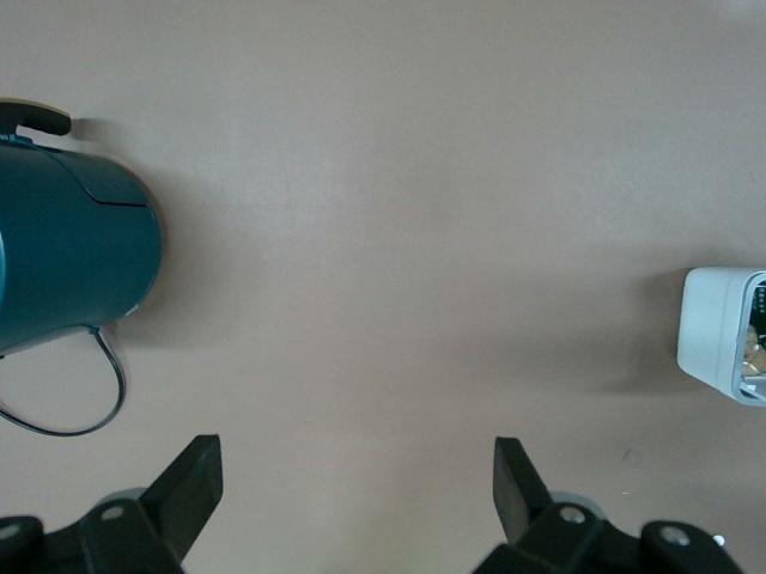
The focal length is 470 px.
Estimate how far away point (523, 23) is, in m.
0.574
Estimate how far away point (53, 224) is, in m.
0.429
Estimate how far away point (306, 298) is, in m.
0.632
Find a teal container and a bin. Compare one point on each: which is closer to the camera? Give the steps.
Teal container: pixel (67, 244), depth ~ 44.4 cm
Bin: pixel (716, 329), depth ~ 53.4 cm
Depths: 44.4 < 53.4
Closer: teal container
